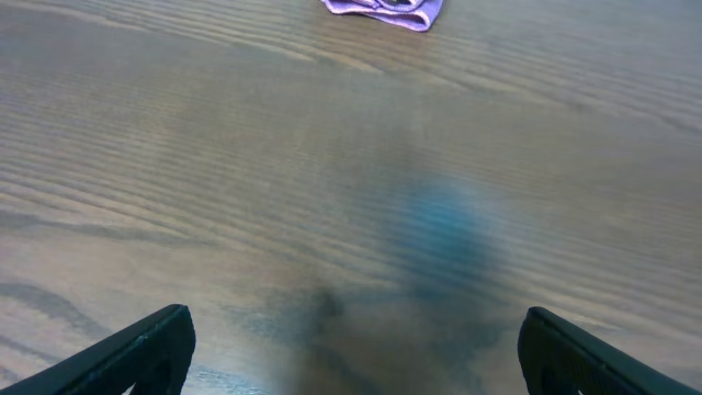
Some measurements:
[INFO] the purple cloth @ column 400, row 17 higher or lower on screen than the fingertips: higher
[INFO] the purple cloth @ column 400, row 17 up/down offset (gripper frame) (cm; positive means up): 7.9
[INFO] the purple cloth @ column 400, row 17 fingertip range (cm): 32.1
